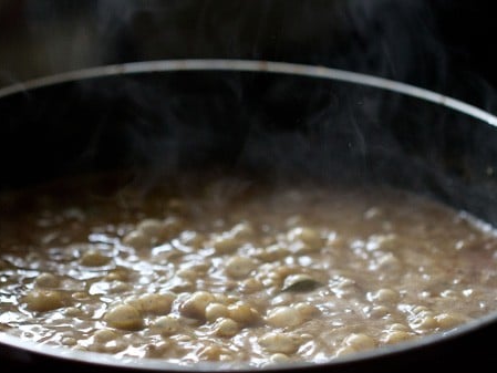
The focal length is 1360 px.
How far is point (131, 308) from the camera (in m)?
0.411
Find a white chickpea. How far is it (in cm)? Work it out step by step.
Position in the image: (43, 300)
Opposite edges: (22, 301), (64, 299)
Apparent size = sqrt((64 - 22)^2 + (301 - 299)^2) = 42 px
Physical size ≈ 1.3 cm
Depth = focal length * physical size / apparent size = 1360 * 1.3 / 42 = 42.1 cm
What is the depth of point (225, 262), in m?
0.450
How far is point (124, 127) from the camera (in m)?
0.513
